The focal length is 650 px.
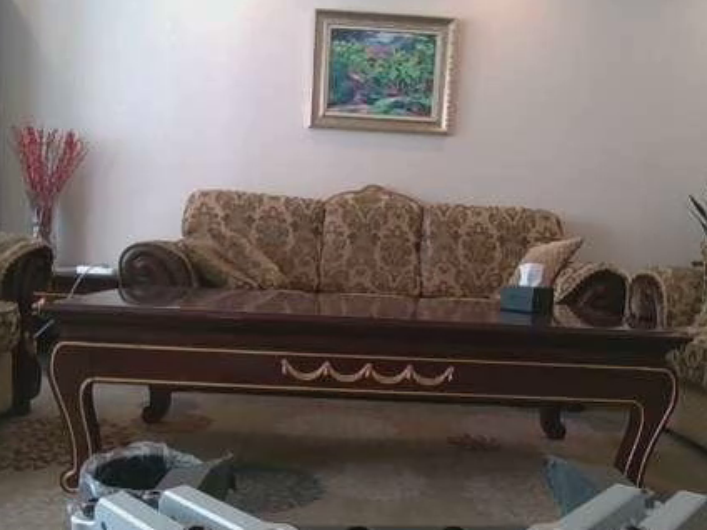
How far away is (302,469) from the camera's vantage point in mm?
1940

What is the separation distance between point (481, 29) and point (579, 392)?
103.41 inches

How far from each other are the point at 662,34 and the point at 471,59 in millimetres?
1092

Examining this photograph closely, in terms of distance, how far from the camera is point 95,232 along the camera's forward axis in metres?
3.741

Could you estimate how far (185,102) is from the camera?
3730 millimetres

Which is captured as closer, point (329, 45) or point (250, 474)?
point (250, 474)

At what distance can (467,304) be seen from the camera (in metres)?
2.220

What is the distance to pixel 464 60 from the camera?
12.266ft

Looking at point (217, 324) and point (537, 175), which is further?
point (537, 175)

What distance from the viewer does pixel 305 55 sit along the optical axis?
12.237ft

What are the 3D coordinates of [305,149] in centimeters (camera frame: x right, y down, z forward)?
(-26.7, -64.8, 374.7)

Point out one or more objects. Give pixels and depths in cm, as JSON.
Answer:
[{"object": "bin", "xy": [142, 469], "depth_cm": 125.6}]

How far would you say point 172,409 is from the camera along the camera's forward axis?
2.570 m

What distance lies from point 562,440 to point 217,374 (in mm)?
1387

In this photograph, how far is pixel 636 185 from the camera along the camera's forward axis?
3.751 meters

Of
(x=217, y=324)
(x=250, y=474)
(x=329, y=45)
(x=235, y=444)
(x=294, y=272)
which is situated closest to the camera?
(x=217, y=324)

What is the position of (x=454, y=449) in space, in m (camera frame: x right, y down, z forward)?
(0.351, 0.641, 2.223)

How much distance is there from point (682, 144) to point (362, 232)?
6.308 feet
